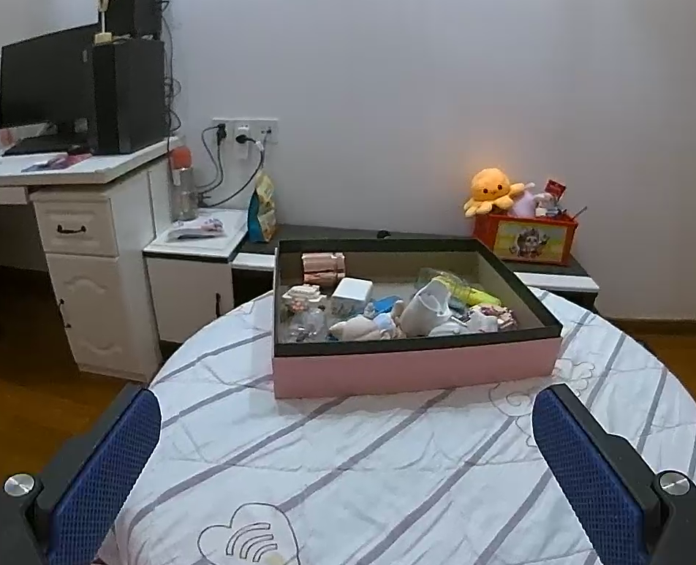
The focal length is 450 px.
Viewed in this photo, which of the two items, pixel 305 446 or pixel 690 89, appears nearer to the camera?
pixel 305 446

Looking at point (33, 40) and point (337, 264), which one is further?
point (33, 40)

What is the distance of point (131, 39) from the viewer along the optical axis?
1106mm

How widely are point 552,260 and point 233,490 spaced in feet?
4.514

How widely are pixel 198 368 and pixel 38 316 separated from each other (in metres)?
1.735

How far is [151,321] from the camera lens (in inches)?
55.56

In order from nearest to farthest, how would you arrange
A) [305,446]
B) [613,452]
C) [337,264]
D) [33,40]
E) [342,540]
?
[613,452]
[342,540]
[305,446]
[337,264]
[33,40]

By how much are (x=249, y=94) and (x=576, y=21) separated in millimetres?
1203

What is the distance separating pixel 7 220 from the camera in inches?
68.17

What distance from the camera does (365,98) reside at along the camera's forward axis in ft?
4.712

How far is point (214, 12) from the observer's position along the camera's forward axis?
131.8 centimetres

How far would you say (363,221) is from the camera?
162.6 cm

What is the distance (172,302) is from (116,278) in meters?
0.236

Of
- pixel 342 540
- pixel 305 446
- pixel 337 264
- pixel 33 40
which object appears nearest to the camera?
pixel 342 540

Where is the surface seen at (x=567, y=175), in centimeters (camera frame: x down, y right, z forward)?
(-38.5, 81.5, 149.6)

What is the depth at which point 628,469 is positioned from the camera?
0.073 meters

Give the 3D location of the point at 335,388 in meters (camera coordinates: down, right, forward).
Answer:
(0.094, -0.010, 0.391)

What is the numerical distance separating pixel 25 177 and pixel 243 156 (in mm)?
762

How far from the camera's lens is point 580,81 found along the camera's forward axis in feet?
4.404

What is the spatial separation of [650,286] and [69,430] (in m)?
2.277

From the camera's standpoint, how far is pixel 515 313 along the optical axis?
0.499m

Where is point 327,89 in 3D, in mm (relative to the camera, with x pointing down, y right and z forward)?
(-651, -67, 1428)

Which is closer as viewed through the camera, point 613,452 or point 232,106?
point 613,452
